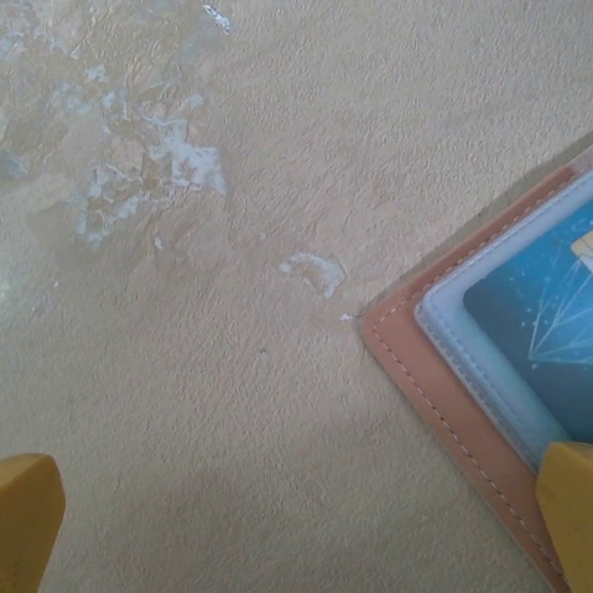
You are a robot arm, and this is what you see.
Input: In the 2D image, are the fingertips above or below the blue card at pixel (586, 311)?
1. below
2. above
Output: 1
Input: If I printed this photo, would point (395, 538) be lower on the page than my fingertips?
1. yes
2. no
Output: 1
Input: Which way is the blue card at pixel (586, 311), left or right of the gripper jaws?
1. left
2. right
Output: 2
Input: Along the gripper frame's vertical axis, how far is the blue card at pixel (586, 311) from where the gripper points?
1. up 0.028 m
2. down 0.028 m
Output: 1
